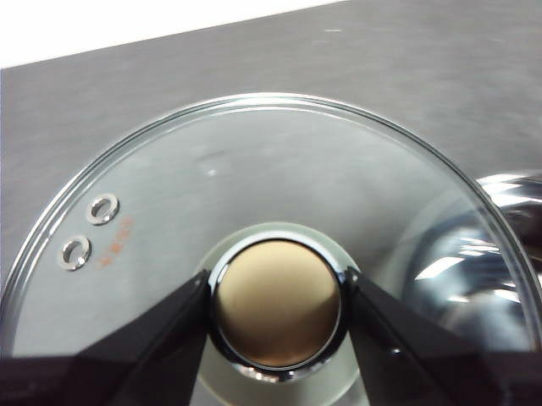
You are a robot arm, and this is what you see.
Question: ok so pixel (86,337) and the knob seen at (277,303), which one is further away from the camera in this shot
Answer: I'd go with pixel (86,337).

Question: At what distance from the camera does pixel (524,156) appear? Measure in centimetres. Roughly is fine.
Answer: Around 43 cm.

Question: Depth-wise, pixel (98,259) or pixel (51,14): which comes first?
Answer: Pixel (98,259) is in front.

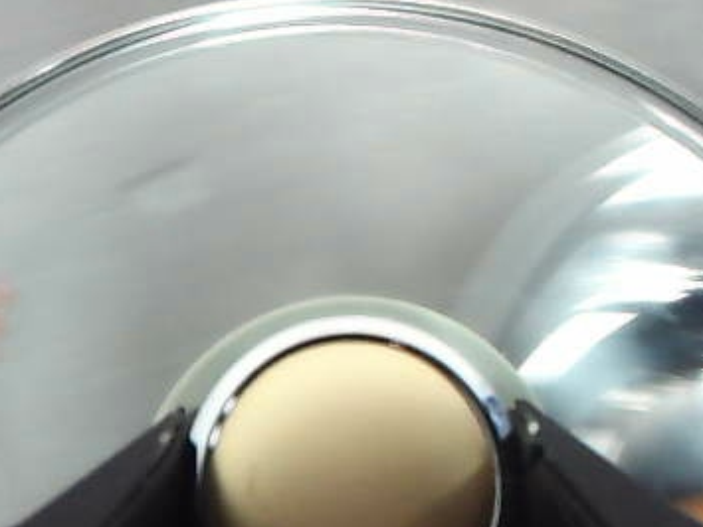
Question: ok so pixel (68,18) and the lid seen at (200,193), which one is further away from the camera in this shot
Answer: I'd go with pixel (68,18).

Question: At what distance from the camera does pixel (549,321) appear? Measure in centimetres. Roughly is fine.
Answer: Around 22 cm.

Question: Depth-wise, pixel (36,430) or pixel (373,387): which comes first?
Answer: Pixel (373,387) is in front.

